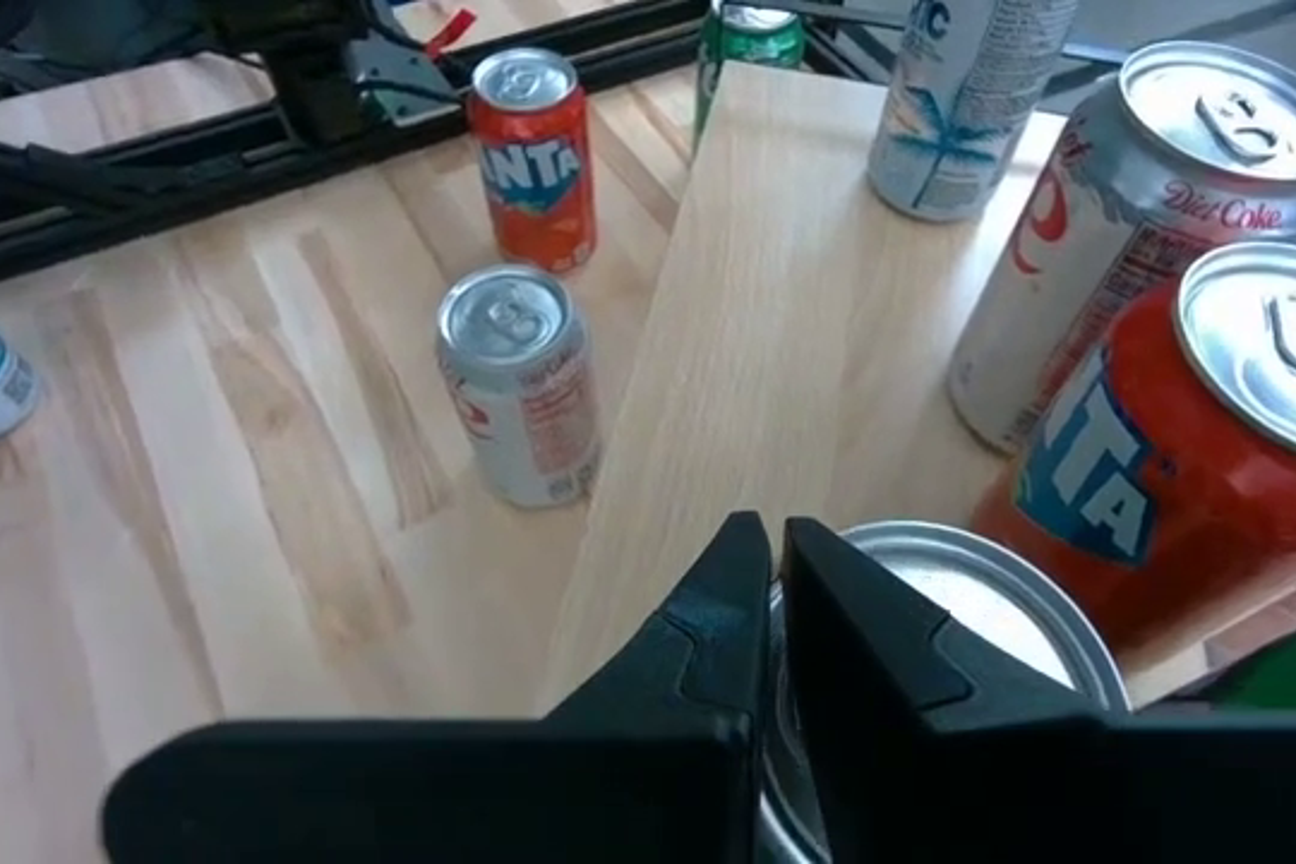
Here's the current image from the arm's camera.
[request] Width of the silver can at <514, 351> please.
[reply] ~58 mm
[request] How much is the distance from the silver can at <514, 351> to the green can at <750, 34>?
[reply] ~262 mm
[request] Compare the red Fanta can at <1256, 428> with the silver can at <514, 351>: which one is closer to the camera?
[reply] the red Fanta can
